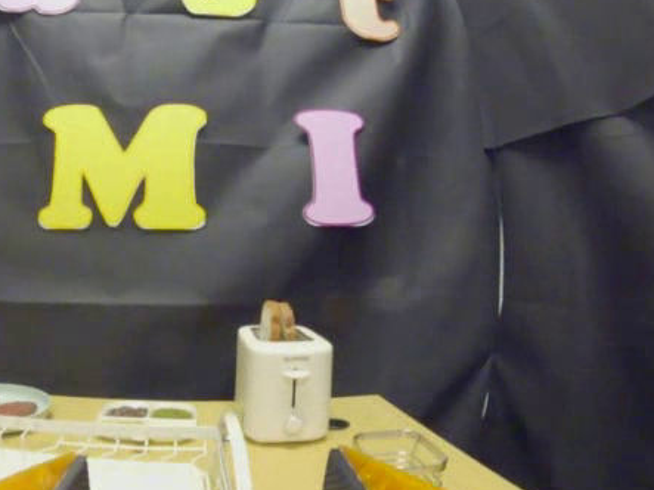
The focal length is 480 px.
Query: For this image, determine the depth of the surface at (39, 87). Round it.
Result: 84cm
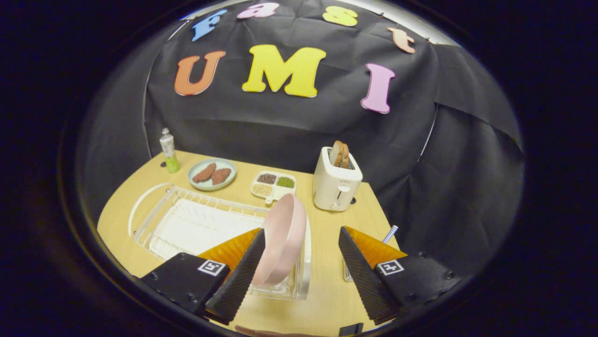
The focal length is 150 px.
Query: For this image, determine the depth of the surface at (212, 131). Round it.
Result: 64cm
